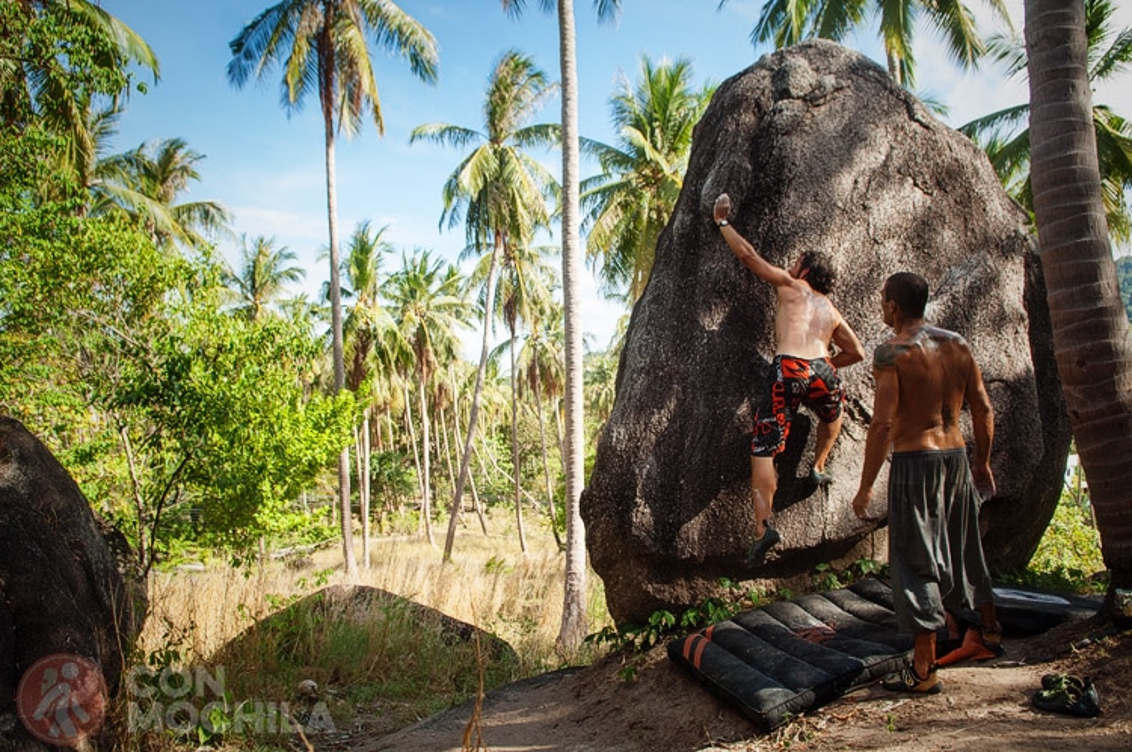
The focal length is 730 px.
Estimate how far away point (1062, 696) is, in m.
3.336
